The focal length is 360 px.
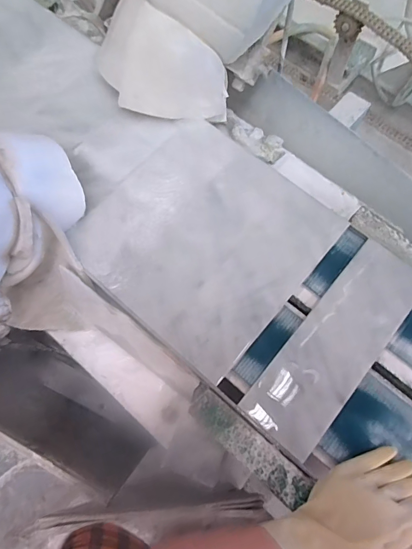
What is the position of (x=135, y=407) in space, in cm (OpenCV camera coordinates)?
(-10.1, 19.0, 51.0)

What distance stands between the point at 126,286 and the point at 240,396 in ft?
0.689

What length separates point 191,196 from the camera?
54.2 centimetres

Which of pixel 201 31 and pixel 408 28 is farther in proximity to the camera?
pixel 408 28

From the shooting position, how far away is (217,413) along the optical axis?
17.99 inches

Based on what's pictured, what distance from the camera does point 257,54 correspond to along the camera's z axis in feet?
2.035

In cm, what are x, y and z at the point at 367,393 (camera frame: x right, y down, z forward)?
(20.6, 15.3, 47.1)

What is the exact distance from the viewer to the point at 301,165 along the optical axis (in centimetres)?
65.1

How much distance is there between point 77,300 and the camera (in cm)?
51.7

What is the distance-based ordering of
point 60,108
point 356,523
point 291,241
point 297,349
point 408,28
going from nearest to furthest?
point 356,523
point 297,349
point 291,241
point 60,108
point 408,28

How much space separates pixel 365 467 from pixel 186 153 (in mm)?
486

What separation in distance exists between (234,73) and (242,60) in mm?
22

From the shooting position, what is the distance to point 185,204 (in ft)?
1.765

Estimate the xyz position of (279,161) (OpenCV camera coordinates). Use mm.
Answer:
(126, -195, 642)

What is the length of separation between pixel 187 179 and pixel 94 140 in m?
0.160

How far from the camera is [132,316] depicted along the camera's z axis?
0.481 meters

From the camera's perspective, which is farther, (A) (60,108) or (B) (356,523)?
(A) (60,108)

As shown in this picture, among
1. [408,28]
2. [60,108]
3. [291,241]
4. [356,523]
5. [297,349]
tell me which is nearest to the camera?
[356,523]

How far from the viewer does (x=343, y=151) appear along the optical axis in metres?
0.672

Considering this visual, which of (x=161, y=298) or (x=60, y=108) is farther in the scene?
(x=60, y=108)

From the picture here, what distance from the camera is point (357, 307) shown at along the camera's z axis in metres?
0.493

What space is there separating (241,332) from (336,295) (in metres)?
0.141

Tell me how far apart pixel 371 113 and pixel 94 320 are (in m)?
1.364
